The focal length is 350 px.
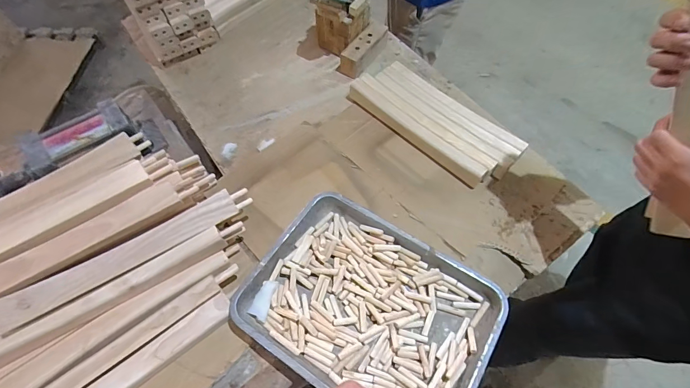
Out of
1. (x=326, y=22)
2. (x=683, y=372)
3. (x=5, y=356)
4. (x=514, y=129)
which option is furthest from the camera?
(x=514, y=129)

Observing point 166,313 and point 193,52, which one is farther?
point 193,52

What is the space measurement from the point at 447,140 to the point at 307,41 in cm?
48.8

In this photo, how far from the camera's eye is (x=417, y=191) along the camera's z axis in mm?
736

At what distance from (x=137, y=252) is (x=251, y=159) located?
0.294 meters

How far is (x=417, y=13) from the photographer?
42.20 inches

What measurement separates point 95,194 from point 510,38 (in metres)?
2.268

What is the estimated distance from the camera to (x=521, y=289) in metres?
1.497

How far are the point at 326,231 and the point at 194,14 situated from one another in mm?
641

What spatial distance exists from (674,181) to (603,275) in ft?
1.134

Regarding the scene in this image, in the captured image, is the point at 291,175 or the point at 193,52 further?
the point at 193,52

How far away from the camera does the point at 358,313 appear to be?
0.600 meters

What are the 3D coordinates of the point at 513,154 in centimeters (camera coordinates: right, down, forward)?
(34.6, -8.1, 71.8)

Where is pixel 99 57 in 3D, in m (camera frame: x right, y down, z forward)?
(-1.406, -0.782, 2.003)

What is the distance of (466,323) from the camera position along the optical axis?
0.591m

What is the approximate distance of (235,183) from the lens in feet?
2.388

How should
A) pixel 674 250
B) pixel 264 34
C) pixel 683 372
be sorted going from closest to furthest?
pixel 674 250
pixel 264 34
pixel 683 372

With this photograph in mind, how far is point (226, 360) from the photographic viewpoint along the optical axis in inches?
22.64

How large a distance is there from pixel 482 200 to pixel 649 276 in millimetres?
307

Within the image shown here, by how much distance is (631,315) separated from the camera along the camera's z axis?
2.089 ft

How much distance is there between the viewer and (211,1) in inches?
37.73

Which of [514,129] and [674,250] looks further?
[514,129]

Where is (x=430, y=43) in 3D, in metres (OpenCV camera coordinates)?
(0.281, -0.497, 1.155)
